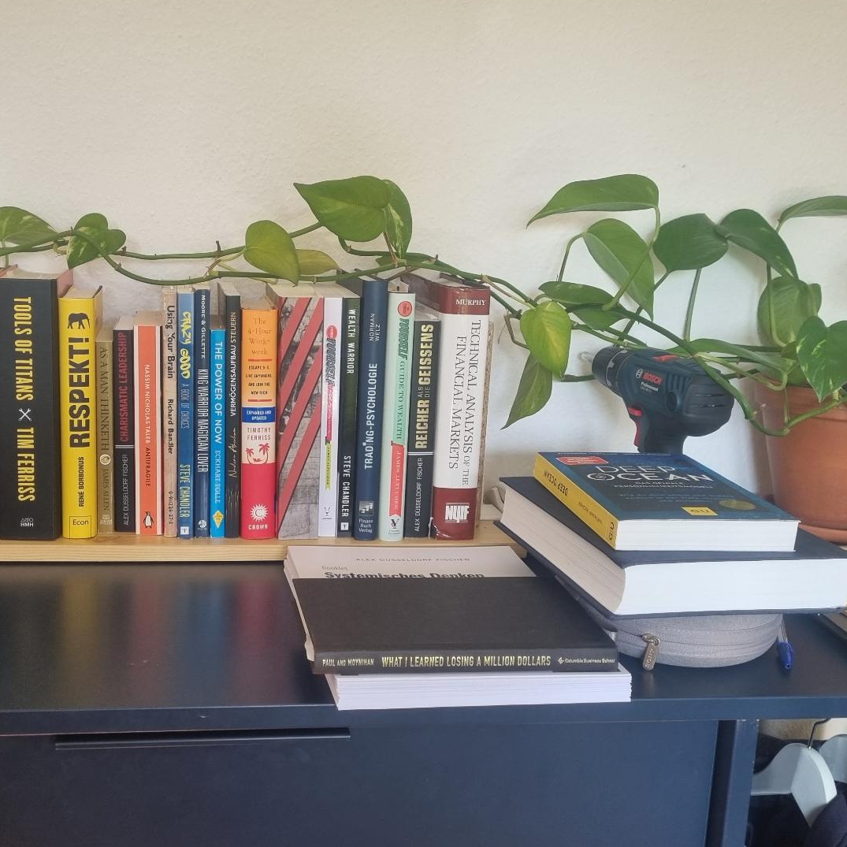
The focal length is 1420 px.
the black hardcover book at [447, 627] maximum length = 22.1 centimetres.
d(the wooden tray at [82, 550], the black hardcover book at [447, 627]) = 34.4 centimetres.
the wooden tray range from camera = 118.3 centimetres.
measured depth of the black hardcover book at [447, 627] = 99.7 centimetres.
